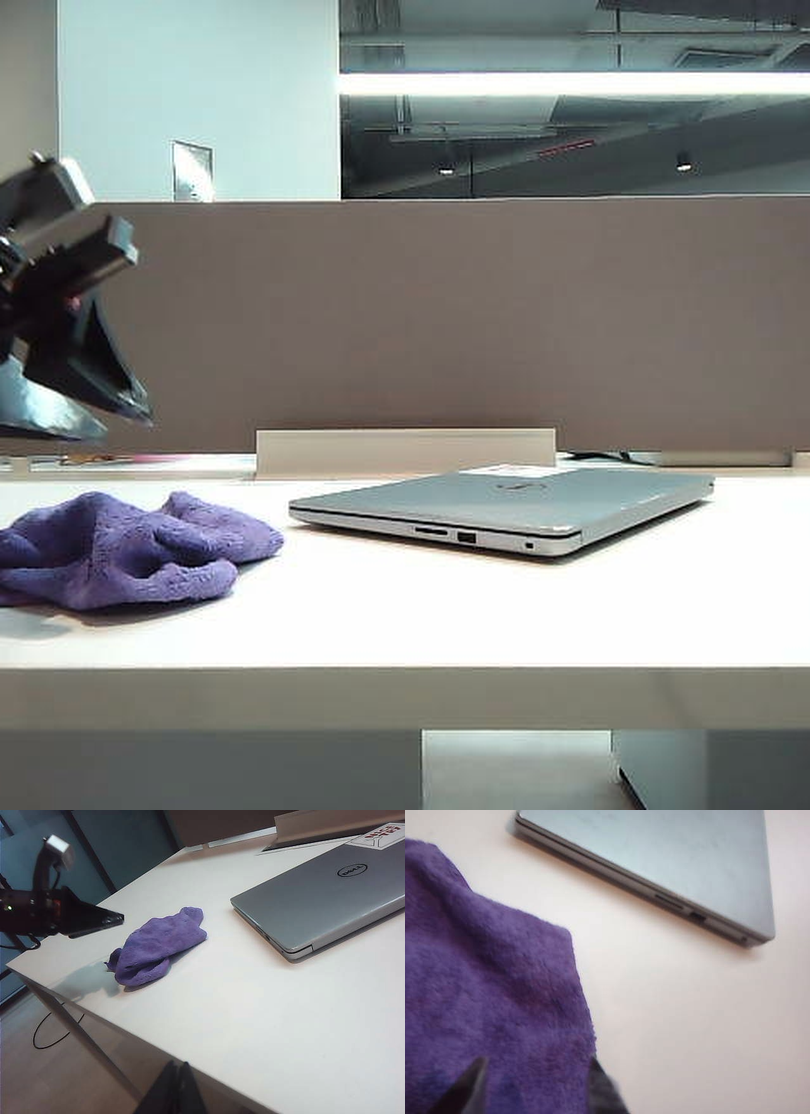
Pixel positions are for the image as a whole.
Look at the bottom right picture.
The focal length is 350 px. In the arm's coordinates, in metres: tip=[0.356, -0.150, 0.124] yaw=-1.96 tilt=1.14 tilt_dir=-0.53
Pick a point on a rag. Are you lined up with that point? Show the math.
Rag: at (451, 992)
Spot straight below the gripper: (503, 1102)
Error right in the image: about -0.029 m
Error up in the image: about 0.047 m
Image right, in the arm's axes = (cos(yaw), sin(yaw)) = (cos(-1.96), sin(-1.96)) = (-0.379, -0.925)
Image up, in the arm's axes = (-sin(yaw), cos(yaw)) = (0.925, -0.379)
Move = error right * image right + error up * image up = -0.029 * (-0.379, -0.925) + 0.047 * (0.925, -0.379) = (0.054, 0.009) m
Target = tip + move = (0.356, -0.150) + (0.054, 0.009) = (0.410, -0.141) m
Length of the move = sqrt(0.054^2 + 0.009^2) = 0.055 m
Lined up (within 0.02 m)? 0.055 >= 0.02, so no
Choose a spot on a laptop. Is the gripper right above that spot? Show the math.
Laptop: at (664, 830)
Spot straight below the gripper: (503, 1102)
Error right in the image: about 0.111 m
Error up in the image: about 0.224 m
Image right, in the arm's axes = (cos(yaw), sin(yaw)) = (cos(-1.96), sin(-1.96)) = (-0.379, -0.925)
Image up, in the arm's axes = (-sin(yaw), cos(yaw)) = (0.925, -0.379)
Move = error right * image right + error up * image up = 0.111 * (-0.379, -0.925) + 0.224 * (0.925, -0.379) = (0.165, -0.188) m
Target = tip + move = (0.356, -0.150) + (0.165, -0.188) = (0.521, -0.338) m
Length of the move = sqrt(0.165^2 + (-0.188)^2) = 0.250 m
Lined up (within 0.02 m)? 0.250 >= 0.02, so no
